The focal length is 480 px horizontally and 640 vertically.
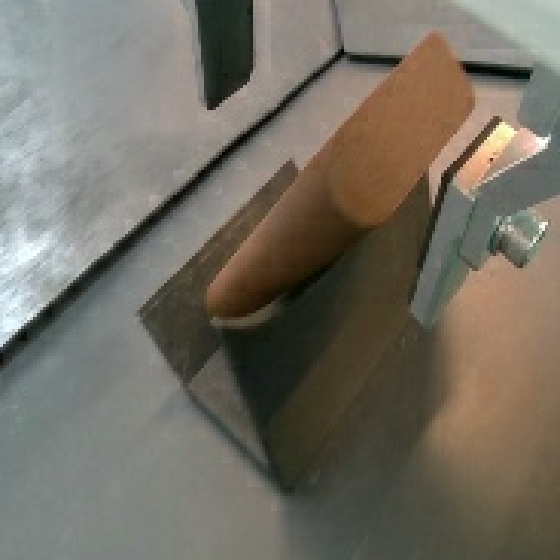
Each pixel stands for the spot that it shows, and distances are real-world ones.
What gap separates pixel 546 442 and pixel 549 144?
124 mm

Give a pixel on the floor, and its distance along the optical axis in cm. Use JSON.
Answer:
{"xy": [59, 153], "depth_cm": 37.3}

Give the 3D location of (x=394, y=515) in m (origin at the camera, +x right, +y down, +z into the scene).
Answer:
(0.044, 0.068, 0.184)

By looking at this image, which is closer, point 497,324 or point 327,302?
point 327,302

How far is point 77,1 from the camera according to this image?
41.1cm

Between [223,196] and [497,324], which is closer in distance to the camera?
[497,324]

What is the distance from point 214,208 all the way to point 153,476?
0.594 feet

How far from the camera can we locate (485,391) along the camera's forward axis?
0.203 m

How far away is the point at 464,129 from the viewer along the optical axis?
1.079 ft

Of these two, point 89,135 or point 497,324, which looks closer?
point 497,324

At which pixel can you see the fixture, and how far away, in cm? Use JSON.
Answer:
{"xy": [287, 366], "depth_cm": 18.5}

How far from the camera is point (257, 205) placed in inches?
11.29

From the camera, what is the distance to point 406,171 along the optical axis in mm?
137

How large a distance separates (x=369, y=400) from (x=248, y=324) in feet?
0.260

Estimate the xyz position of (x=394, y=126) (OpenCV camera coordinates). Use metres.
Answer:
(0.033, -0.034, 0.138)

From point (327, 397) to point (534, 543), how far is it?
86mm

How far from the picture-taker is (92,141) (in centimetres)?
38.3

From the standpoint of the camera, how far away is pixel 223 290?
174 mm

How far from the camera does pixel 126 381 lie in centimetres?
28.1
